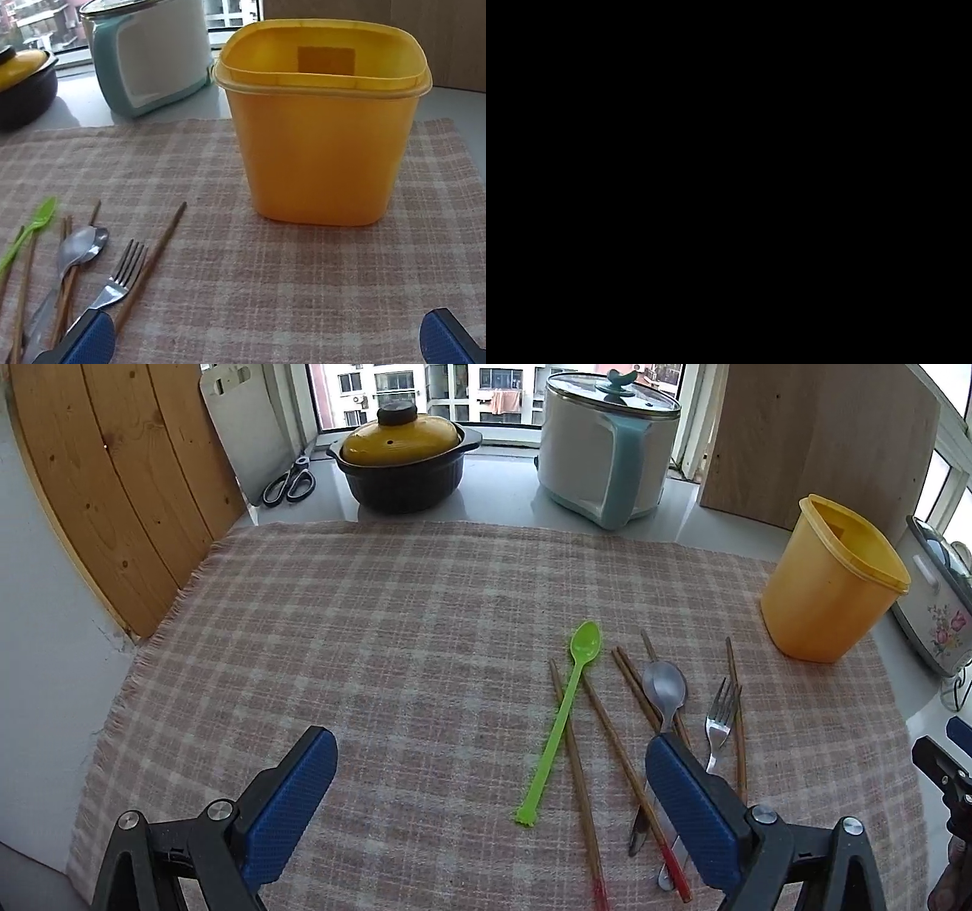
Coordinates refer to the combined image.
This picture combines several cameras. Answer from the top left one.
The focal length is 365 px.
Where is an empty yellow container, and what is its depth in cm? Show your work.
Location: (320, 127)
Opposite edges: (231, 115), (411, 128)
Apparent size = sqrt((411 - 231)^2 + (128 - 115)^2) = 180 px
True size: about 11.8 cm
Depth = focal length * true size / apparent size = 365 * 11.8 / 180 = 23.9 cm
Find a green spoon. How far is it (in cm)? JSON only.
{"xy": [0, 266], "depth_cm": 28.0}
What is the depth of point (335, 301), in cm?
25.3
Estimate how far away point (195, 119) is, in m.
0.43
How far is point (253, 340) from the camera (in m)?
0.24
